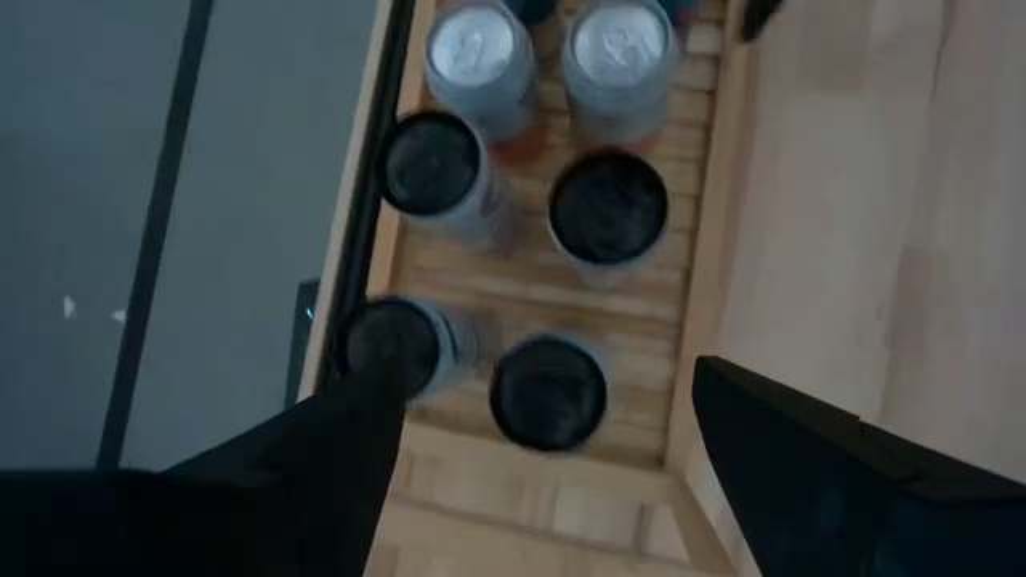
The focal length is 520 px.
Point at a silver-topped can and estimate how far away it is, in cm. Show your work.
Position in the image: (478, 66)
Edges: (430, 86), (536, 75)
Span in pixels = √((536 - 430)² + (86 - 75)²) = 107 px
True span ≈ 6.4 cm
Depth = focal length · true span / span in pixels = 520 · 6.4 / 107 = 31.1 cm
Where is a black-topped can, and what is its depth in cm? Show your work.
Position in the image: (611, 199)
Edges: (561, 250), (657, 173)
Span in pixels = √((657 - 561)² + (250 - 173)²) = 123 px
True span ≈ 5.6 cm
Depth = focal length · true span / span in pixels = 520 · 5.6 / 123 = 23.7 cm
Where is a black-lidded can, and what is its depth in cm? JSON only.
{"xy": [404, 330], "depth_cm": 25.0}
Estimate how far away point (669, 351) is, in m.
0.38
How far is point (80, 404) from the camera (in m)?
1.37
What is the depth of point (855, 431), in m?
0.07
